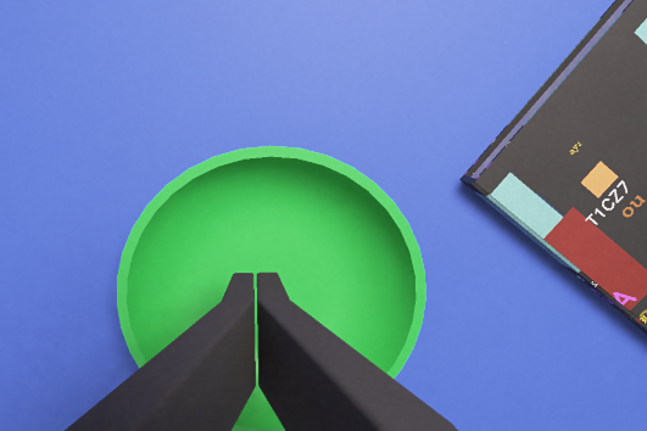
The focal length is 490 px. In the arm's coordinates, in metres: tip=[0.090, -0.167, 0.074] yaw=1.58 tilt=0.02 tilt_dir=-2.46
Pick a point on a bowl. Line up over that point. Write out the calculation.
Bowl: pixel (284, 231)
Spot straight below the gripper: (256, 269)
Error right in the picture: about 0.010 m
Error up in the picture: about 0.013 m
Picture right, in the arm's axes = (cos(yaw), sin(yaw)) = (cos(1.58), sin(1.58)) = (-0.009, 1.000)
Picture up, in the arm's axes = (-sin(yaw), cos(yaw)) = (-1.000, -0.009)
Move = error right * picture right + error up * picture up = 0.010 * (-0.009, 1.000) + 0.013 * (-1.000, -0.009) = (-0.013, 0.010) m
Goal = tip + move = (0.090, -0.167) + (-0.013, 0.010) = (0.077, -0.157) m
Distance to move = sqrt((-0.013)^2 + 0.010^2) = 0.016 m
Lined up before moving (within 0.02 m)? 0.016 < 0.02, so yes
